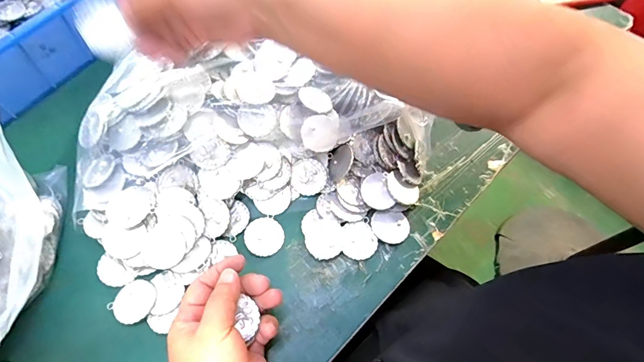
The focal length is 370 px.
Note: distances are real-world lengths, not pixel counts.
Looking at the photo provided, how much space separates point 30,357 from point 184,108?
9.71 inches

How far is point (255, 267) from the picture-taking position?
346 mm

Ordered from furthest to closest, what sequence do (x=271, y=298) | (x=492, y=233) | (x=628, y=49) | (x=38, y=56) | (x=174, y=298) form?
(x=492, y=233) > (x=38, y=56) > (x=174, y=298) > (x=271, y=298) > (x=628, y=49)

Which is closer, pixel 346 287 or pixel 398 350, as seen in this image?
pixel 398 350

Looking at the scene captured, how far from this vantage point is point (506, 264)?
1.153 metres

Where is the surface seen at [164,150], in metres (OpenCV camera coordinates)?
(-0.150, -0.029, 0.347)

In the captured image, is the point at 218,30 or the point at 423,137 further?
the point at 423,137

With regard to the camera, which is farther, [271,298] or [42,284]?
[42,284]

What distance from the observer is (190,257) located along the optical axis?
1.111ft

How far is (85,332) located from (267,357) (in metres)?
0.157

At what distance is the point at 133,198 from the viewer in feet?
1.110

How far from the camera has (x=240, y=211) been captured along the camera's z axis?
1.208ft

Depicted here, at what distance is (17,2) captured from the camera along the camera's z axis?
0.481m

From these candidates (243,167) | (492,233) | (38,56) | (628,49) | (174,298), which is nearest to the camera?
(628,49)

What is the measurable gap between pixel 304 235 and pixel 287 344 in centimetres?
9.6

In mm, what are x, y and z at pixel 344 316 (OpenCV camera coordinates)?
(19, 119, 331)

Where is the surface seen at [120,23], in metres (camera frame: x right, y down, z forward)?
(-0.145, -0.113, 0.260)

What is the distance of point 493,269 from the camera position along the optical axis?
3.651 ft

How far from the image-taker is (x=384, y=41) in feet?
0.798

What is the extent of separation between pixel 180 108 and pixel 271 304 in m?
0.198

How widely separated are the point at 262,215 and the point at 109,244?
141 millimetres

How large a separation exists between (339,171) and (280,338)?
0.540 ft

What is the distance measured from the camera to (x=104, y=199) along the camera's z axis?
33.6 cm
